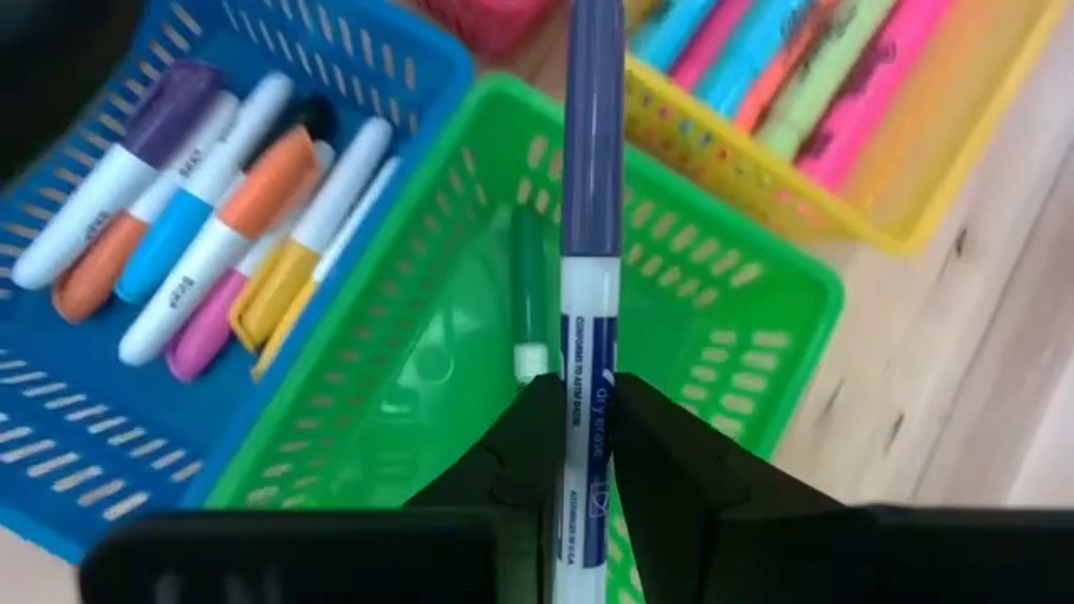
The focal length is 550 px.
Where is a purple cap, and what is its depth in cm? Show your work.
Pixel: (591, 187)
Edges: (567, 127), (624, 129)
Size in pixels = √((624 - 567)² + (129 - 127)²) = 57 px
True size ≈ 1.1 cm
Distance from the camera = focal length × true size / size in pixels = 550 × 1.1 / 57 = 10.6 cm
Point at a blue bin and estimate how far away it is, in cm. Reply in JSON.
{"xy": [101, 453], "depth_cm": 15.4}
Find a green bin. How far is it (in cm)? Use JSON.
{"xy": [705, 319], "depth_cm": 19.0}
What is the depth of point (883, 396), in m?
0.20
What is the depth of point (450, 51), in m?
0.14
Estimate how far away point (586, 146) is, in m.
0.10
